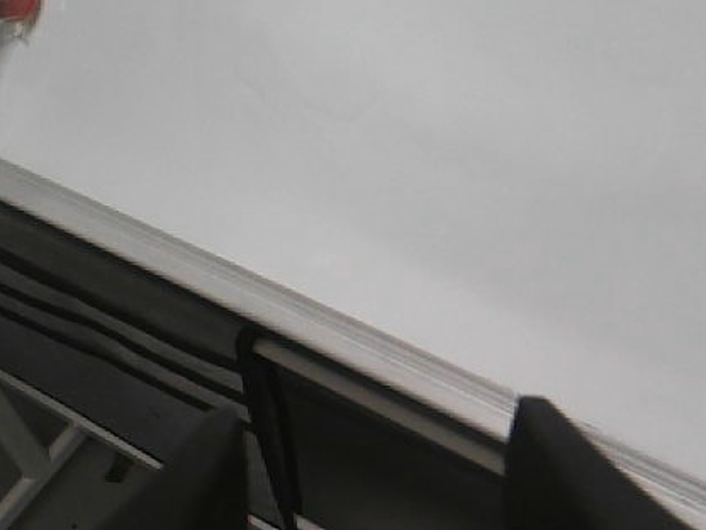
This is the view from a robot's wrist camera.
Question: I want to know how far pixel (172, 342) is from the camera.
Answer: about 21.0 in

Question: What's the length of the vector from pixel (567, 250) to pixel (274, 56)?
Answer: about 5.6 in

Question: Pixel (437, 11) is how far from the camera?
Answer: about 11.9 in

Question: How much farther from the camera is pixel (196, 340) than pixel (567, 250)?
Answer: about 8.6 in

Question: Does pixel (698, 250) sit beyond the 5.7 in mark from the camera?
Answer: yes

